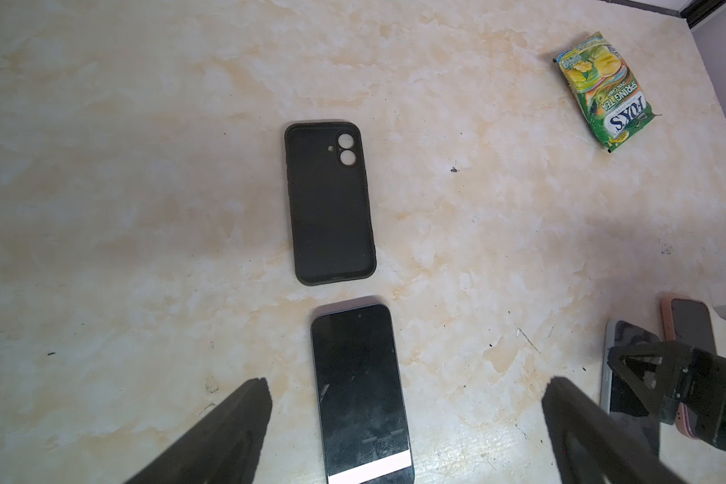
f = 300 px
Operator: Find the depth of the black phone case at pixel [327, 186]. [centimeters] Answer in JSON.
Robot: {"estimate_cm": 29.3}
Operator: State the lateral offset of the black phone case at pixel [327, 186] with respect to the gripper tips. [centimeters] Answer in JSON. Use signs: + is right.
Robot: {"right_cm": -7.2}
